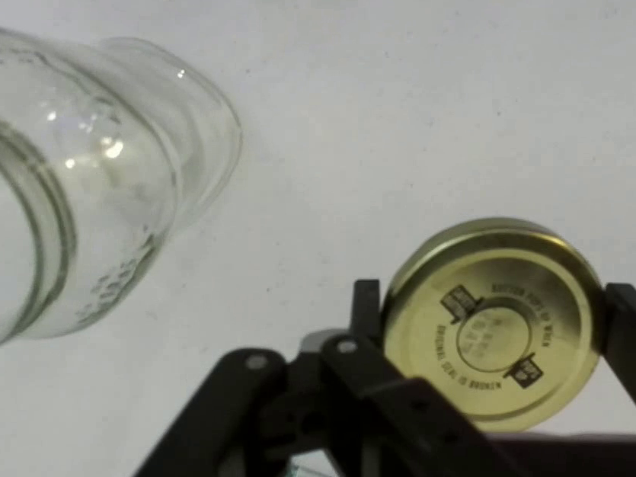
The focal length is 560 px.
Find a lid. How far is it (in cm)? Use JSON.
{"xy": [494, 303], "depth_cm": 14.9}
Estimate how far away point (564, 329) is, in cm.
15.3
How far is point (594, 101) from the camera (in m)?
0.294
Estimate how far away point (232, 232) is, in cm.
30.3
